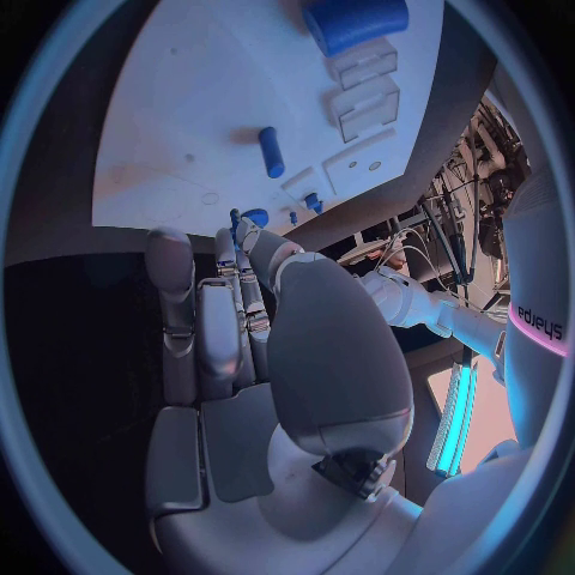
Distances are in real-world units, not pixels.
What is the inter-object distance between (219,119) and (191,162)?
49mm

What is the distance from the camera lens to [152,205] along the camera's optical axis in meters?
0.152

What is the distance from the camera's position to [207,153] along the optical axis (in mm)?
128

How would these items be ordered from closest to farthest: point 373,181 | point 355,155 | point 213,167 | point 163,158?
point 163,158, point 213,167, point 355,155, point 373,181

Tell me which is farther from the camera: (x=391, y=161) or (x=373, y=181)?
(x=373, y=181)

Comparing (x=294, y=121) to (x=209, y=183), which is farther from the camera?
(x=209, y=183)

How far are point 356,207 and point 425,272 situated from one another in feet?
4.261

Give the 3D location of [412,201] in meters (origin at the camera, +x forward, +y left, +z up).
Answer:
(0.459, -0.489, 0.257)

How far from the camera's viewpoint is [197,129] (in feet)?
0.328

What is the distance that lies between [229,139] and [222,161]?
0.026 m

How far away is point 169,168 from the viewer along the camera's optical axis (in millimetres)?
120

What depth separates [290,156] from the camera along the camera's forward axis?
17.1 cm

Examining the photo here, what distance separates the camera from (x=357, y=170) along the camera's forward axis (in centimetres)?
21.9

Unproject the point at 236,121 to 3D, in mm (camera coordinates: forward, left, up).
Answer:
(109, 40, 115)

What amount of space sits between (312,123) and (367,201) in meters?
0.316

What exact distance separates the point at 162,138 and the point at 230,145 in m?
0.065

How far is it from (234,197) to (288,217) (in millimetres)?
148

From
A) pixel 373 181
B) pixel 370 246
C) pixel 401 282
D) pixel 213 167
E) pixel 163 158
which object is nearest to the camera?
pixel 163 158

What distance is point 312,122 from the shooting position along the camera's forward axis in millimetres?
131

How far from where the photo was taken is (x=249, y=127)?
119 millimetres

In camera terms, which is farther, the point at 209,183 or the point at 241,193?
the point at 241,193

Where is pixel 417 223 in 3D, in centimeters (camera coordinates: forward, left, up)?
(102.4, -111.9, 42.3)

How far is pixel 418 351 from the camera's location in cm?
236.6
